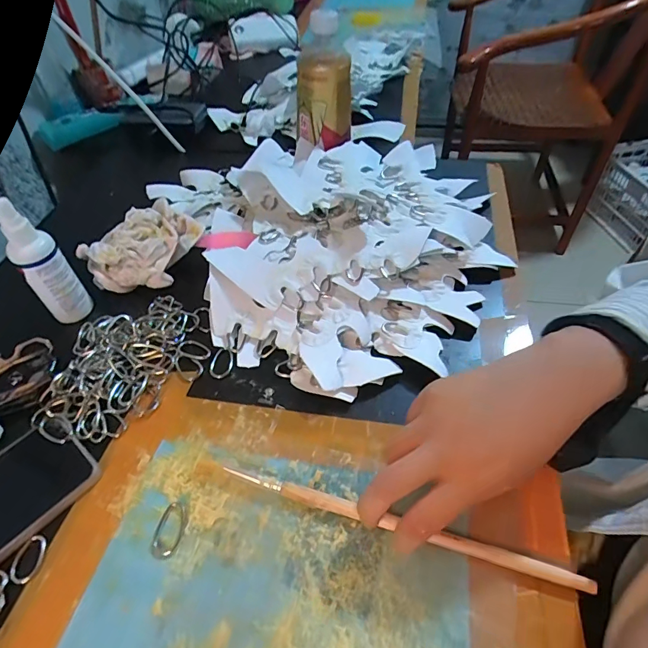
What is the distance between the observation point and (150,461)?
1.102ft

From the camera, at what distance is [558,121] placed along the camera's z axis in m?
1.084

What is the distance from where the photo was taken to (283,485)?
30.6 centimetres

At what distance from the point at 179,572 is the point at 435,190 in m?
0.440

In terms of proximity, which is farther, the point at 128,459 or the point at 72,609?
the point at 128,459

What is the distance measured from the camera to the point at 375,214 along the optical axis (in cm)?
44.2

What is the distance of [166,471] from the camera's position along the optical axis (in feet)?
1.078

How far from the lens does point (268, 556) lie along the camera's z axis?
0.284 metres

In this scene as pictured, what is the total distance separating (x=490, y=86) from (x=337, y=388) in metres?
1.058

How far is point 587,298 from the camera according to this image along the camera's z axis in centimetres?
135.2

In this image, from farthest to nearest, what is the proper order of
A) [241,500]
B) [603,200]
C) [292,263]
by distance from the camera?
[603,200] → [292,263] → [241,500]

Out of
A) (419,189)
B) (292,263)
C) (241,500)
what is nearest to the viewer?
(241,500)

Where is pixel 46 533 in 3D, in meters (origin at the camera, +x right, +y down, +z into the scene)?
(-0.199, 0.151, 0.304)

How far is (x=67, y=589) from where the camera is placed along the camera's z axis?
0.281 metres

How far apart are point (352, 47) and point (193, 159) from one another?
35.5 cm

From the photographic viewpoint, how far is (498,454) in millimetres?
245

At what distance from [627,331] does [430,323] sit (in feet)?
0.524

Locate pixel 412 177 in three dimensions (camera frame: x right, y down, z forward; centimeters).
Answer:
(10.7, -17.6, 51.0)

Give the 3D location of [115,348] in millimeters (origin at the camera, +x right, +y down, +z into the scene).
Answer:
(-192, 23, 389)

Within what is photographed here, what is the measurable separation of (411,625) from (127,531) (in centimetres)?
20.1

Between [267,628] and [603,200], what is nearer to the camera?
[267,628]

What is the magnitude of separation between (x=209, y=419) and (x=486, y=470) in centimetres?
22.1
